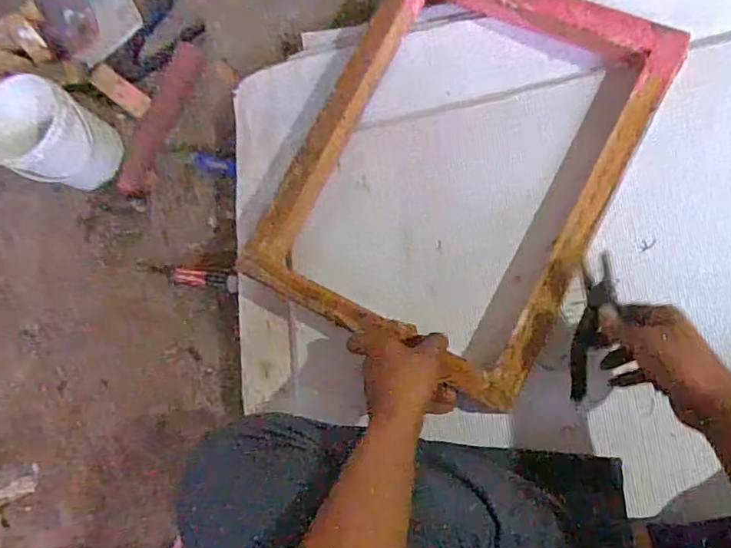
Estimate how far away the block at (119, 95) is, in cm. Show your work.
Endpoints: (92, 71), (147, 110)
Real size: about 9.9 cm
Apparent size = sqrt((147 - 92)^2 + (110 - 71)^2) = 67 px
Focal length: about 550 px
Distance from the camera = focal length * real size / apparent size = 550 * 9.9 / 67 = 81.3 cm
